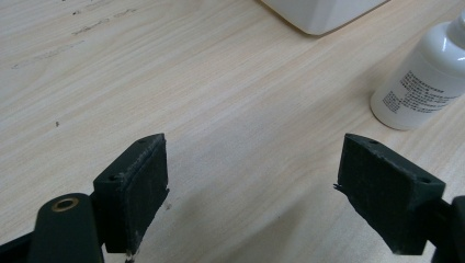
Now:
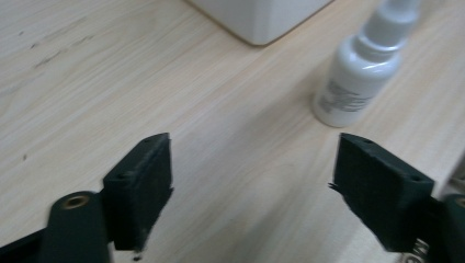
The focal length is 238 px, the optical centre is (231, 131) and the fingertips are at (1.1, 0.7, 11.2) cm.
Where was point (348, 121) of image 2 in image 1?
[415, 123]
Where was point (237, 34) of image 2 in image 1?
[289, 21]
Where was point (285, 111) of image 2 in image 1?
[340, 106]
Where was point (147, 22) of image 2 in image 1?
[194, 0]
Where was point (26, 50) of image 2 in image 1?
[67, 17]
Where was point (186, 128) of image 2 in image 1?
[231, 113]
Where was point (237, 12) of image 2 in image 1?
out of view
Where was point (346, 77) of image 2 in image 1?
[433, 69]
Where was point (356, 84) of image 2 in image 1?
[445, 79]
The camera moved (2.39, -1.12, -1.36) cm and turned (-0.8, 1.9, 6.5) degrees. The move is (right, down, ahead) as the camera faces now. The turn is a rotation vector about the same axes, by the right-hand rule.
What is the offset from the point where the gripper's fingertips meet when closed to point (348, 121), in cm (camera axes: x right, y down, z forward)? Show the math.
Match in image 1: (415, 123)
Lens distortion: small
Without the rotation = (415, 123) rotated by (0.8, -1.9, -6.5) degrees = (401, 100)
Shift in x = 401 - 348 = 53 px
Pixels from centre = 401 - 231 = 170 px
Depth = (focal length * move right - pixels from centre * move ahead) / shift = (238 * 2.39 - 170 * (-1.36)) / 53 = (568.82 - (-231.2)) / 53 = 800.02 / 53 = 15.1 cm
Right of the camera = (x - centre x) * depth / focal length = (348 - 231) * 15.1 / 238 = 7.4 cm
Down from the camera = (y - centre y) * depth / focal length = (121 - 131) * 15.1 / 238 = -0.6 cm
From the fingertips = (right, down, depth) - fingertips = (7.4, -0.6, 15.1) - (1.1, 0.7, 11.2) = (6.3, -1.3, 3.9) cm
Between the fingers? no
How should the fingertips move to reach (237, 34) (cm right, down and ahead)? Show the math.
Match in image 1: (289, 21)
Lens distortion: small
Without the rotation = (289, 21) rotated by (0.8, -1.9, -6.5) degrees = (268, 12)
Shift in x = 268 - 237 = 31 px
Pixels from centre = 268 - 231 = 37 px
Depth = (focal length * move right - pixels from centre * move ahead) / shift = (238 * 2.39 - 37 * (-1.36)) / 31 = (568.82 - (-50.32)) / 31 = 619.14 / 31 = 20.0 cm
Right of the camera = (x - centre x) * depth / focal length = (237 - 231) * 20.0 / 238 = 0.5 cm
Down from the camera = (y - centre y) * depth / focal length = (34 - 131) * 20.0 / 238 = -8.2 cm
From the fingertips = (right, down, depth) - fingertips = (0.5, -8.2, 20.0) - (1.1, 0.7, 11.2) = (-0.6, -8.9, 8.8) cm
Between the fingers? no
